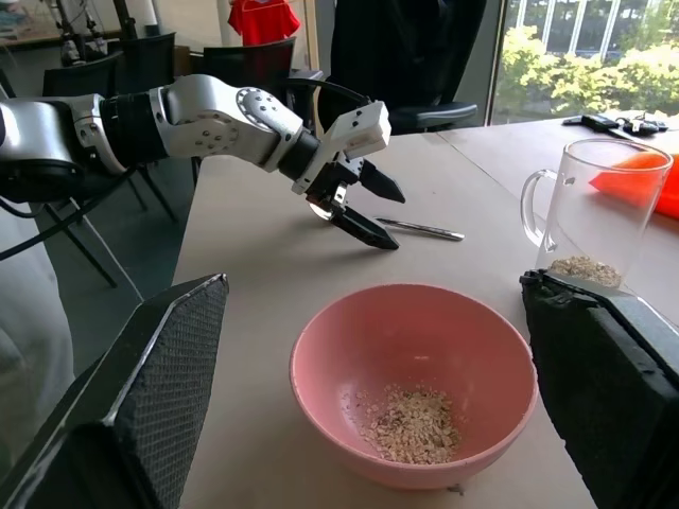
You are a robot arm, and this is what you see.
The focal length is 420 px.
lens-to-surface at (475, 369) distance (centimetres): 25.1
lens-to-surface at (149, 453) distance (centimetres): 6.2
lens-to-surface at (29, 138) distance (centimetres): 30.7
